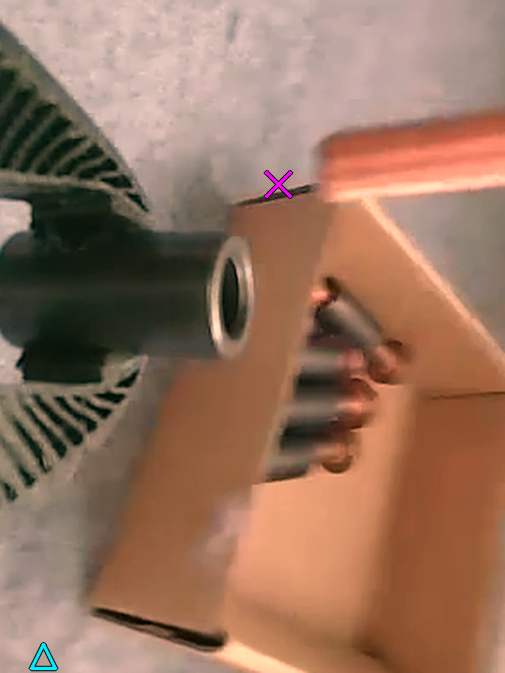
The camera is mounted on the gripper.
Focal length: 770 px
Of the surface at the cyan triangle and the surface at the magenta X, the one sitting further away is the surface at the magenta X.
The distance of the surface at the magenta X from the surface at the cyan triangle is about 7 inches.
